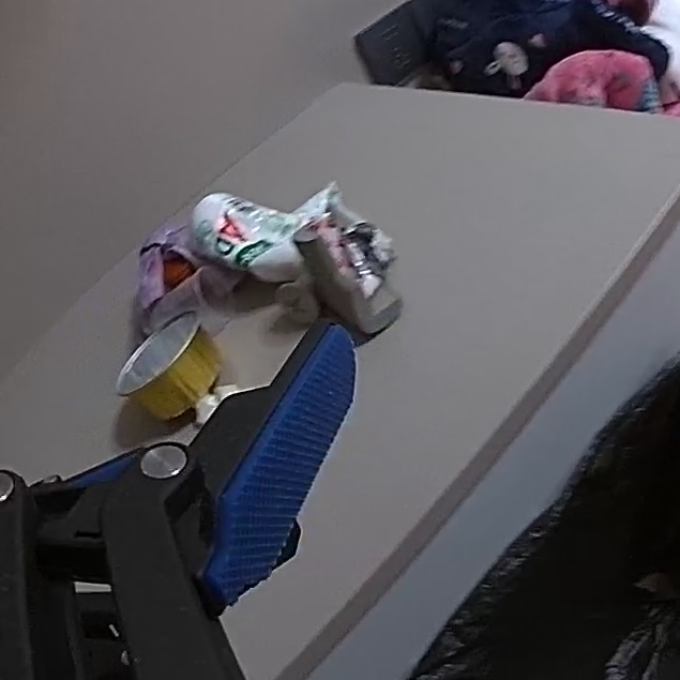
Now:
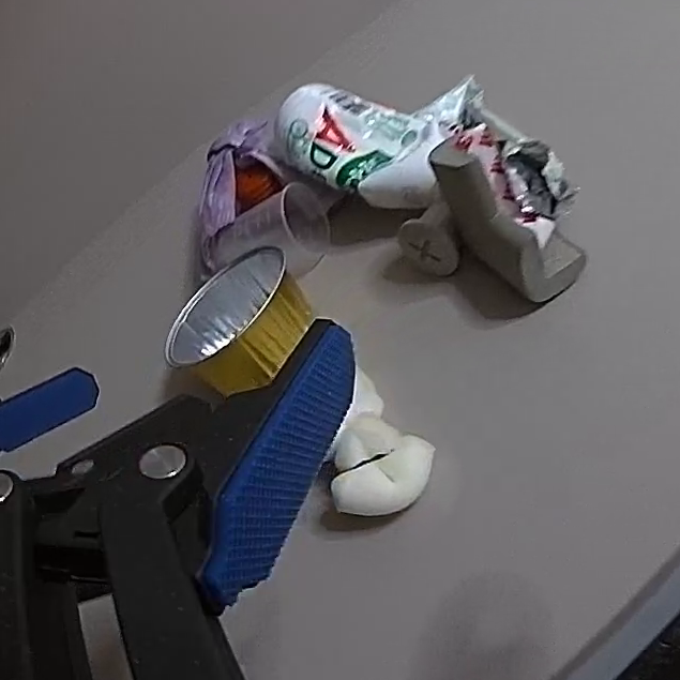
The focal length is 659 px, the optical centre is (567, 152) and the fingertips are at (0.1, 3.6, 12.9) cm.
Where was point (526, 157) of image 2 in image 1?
[360, 235]
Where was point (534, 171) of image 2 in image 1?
[367, 244]
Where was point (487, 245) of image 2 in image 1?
[335, 298]
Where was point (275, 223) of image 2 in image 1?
[192, 296]
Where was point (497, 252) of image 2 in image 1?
[340, 301]
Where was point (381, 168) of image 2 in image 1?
[266, 251]
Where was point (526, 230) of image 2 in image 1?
[356, 283]
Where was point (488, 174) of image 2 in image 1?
[332, 247]
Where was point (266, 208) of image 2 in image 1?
[185, 286]
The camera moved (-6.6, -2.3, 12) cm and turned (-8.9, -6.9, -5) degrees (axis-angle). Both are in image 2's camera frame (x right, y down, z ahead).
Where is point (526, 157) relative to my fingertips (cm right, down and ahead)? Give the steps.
Same point in image 1: (360, 235)
Lens distortion: too large to triangulate
Estimated depth ≈ 30.4 cm
Right of the camera = (x - centre x) * depth / focal length = (526 - 567) * 30.4 / 659 = -1.9 cm
Down from the camera = (y - centre y) * depth / focal length = (157 - 152) * 30.4 / 659 = 0.2 cm
From the fingertips = (right, down, depth) - fingertips = (-1.9, 0.2, 30.4) - (0.1, 3.6, 12.9) = (-2.0, -3.4, 17.5) cm
Between the fingers? no
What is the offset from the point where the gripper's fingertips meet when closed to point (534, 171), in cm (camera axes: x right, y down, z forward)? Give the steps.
Same point in image 1: (367, 244)
Lens distortion: too large to triangulate
Estimated depth ≈ 30.6 cm
Right of the camera = (x - centre x) * depth / focal length = (534 - 567) * 30.6 / 659 = -1.5 cm
Down from the camera = (y - centre y) * depth / focal length = (171 - 152) * 30.6 / 659 = 0.9 cm
From the fingertips = (right, down, depth) - fingertips = (-1.5, 0.9, 30.6) - (0.1, 3.6, 12.9) = (-1.6, -2.7, 17.7) cm
Between the fingers? no
